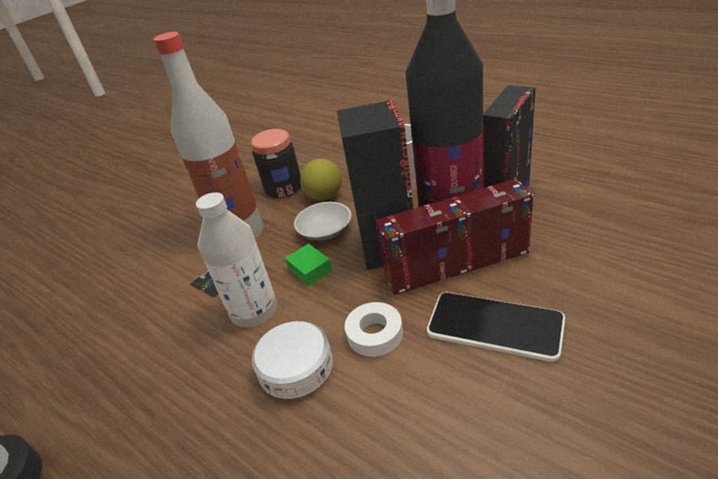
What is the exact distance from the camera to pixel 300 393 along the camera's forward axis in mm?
536

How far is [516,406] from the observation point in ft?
1.635

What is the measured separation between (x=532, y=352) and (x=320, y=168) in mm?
419

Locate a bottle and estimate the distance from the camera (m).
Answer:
(234, 263), 0.575 m

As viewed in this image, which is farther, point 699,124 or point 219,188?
point 699,124

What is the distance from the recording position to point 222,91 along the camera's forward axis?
129.2 centimetres

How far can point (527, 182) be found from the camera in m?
0.770

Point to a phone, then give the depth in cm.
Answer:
(498,325), 56.9 cm

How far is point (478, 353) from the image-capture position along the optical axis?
21.80 inches

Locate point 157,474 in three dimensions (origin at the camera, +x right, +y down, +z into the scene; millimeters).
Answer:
(-198, 230, 501)

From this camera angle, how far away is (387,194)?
615 millimetres

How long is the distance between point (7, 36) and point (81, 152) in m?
1.568

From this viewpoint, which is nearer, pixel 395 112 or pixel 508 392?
pixel 508 392

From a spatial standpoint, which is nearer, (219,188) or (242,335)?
(242,335)

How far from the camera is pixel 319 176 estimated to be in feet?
2.584

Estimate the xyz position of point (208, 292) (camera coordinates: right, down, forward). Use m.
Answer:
(-0.206, 0.072, 0.699)

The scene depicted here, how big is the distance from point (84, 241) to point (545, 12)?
126.7cm

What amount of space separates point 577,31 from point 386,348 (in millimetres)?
1053

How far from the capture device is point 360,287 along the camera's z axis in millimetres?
663
